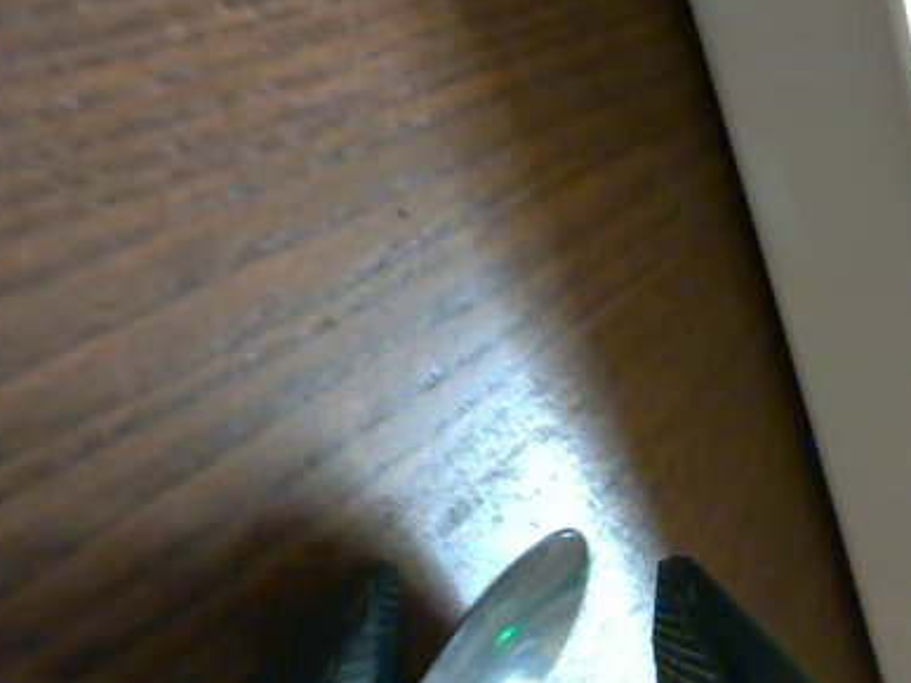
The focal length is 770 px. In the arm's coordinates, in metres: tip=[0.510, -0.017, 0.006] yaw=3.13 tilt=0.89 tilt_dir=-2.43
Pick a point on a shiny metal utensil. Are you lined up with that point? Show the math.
Shiny metal utensil: at (486, 679)
Going straight down, the gripper lands at: (444, 572)
Error right in the image ≈ -0.001 m
Error up in the image ≈ -0.011 m
Image right, in the arm's axes = (cos(yaw), sin(yaw)) = (cos(3.13), sin(3.13)) = (-1.000, 0.012)
Image up, in the arm's axes = (-sin(yaw), cos(yaw)) = (-0.012, -1.000)
Move = error right × image right + error up × image up = -0.001 × (-1.000, 0.012) + (-0.011) × (-0.012, -1.000) = (0.001, 0.011) m
Target = tip + move = (0.510, -0.017) + (0.001, 0.011) = (0.511, -0.006) m
Length of the move = √(0.001² + 0.011²) = 0.011 m
Lined up (within 0.02 m)? 0.011 < 0.02, so yes
